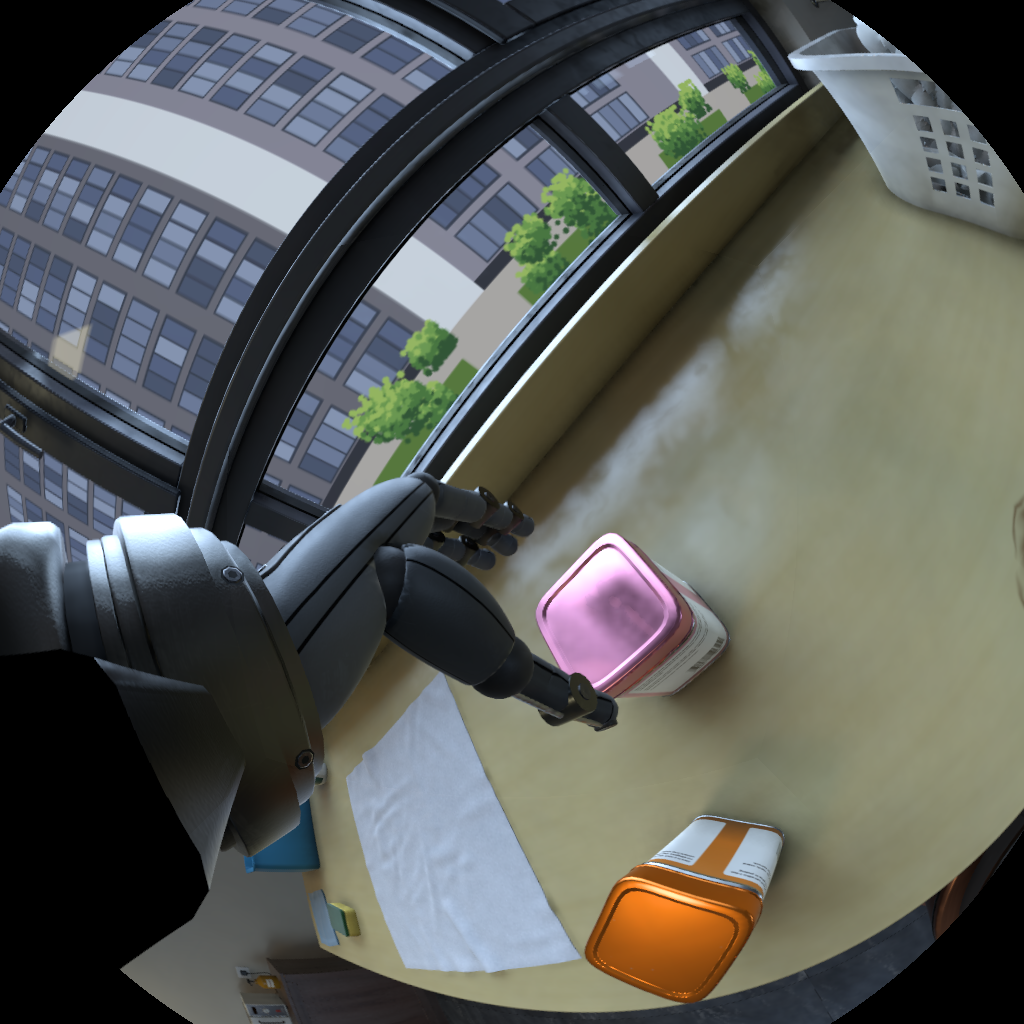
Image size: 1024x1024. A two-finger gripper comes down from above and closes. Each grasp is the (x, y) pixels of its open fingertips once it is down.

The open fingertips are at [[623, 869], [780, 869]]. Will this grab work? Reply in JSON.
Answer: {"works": true}

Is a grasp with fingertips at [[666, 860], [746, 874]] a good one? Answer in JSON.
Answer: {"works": false, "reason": "too_narrow"}

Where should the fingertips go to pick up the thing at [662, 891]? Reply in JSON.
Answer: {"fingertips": [[627, 865], [778, 896]]}

